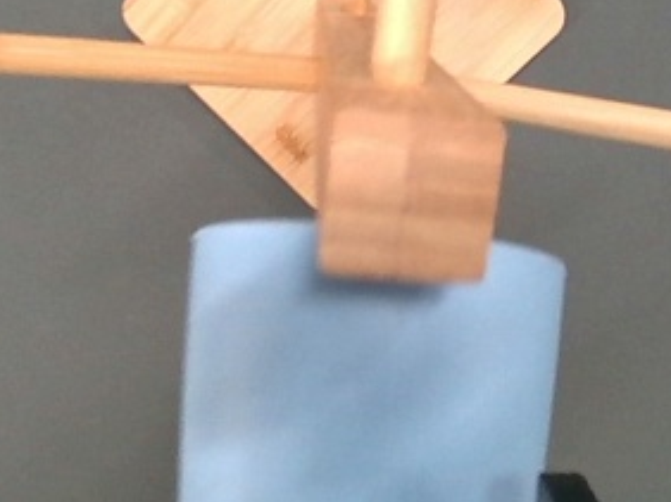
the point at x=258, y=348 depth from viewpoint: 160 mm.
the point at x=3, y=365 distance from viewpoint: 505 mm.
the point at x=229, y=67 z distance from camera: 241 mm.
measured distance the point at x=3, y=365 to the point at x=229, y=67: 325 mm.
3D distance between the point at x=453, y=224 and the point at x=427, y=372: 35 mm.
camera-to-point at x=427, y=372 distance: 158 mm.
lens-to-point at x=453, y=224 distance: 133 mm.
